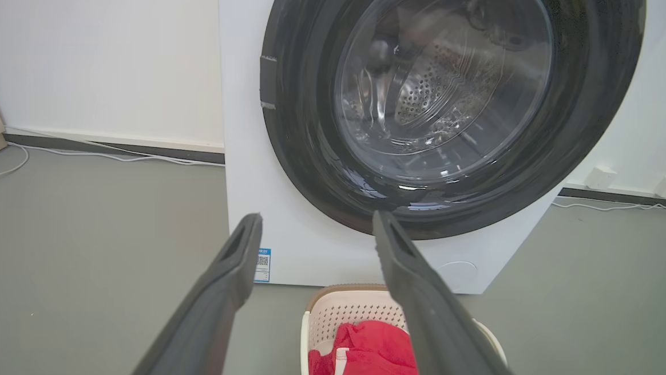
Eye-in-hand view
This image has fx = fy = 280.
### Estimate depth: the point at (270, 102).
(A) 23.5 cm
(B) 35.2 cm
B

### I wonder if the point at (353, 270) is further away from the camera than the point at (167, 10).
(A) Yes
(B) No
B

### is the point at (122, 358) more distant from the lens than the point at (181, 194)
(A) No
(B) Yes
A

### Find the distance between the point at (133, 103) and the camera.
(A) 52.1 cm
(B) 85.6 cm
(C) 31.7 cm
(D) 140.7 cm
B

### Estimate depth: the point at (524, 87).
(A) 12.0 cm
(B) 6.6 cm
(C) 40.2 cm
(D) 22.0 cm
C

